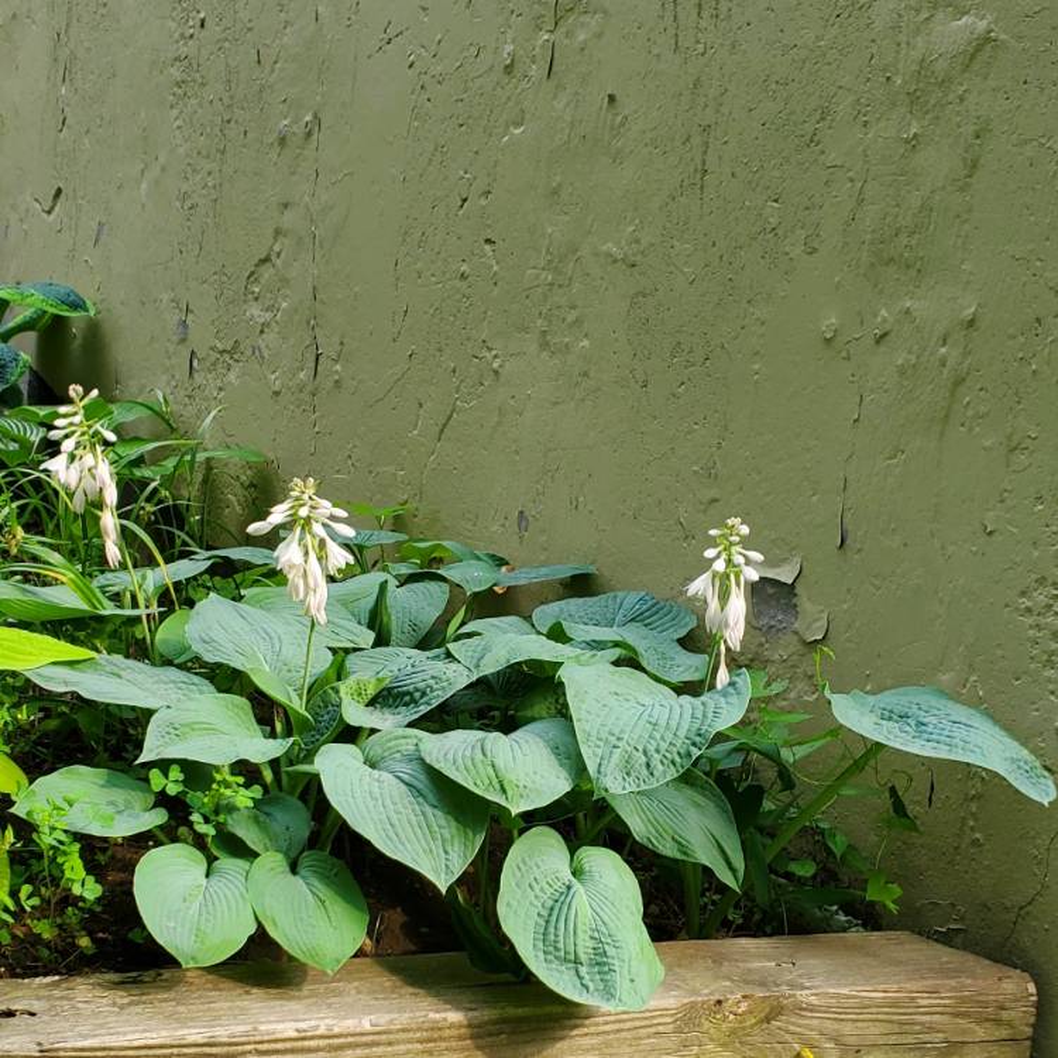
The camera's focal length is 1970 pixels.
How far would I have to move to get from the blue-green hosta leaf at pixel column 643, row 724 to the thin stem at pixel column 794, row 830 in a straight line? 0.27 metres
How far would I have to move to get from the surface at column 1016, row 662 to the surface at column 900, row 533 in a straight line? 0.22 metres
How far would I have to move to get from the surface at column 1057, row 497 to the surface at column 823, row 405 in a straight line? 0.36 metres
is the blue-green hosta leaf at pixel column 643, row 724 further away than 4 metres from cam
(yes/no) no
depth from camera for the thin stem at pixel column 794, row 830 2.12 metres
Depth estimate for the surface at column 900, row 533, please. 2.21 metres
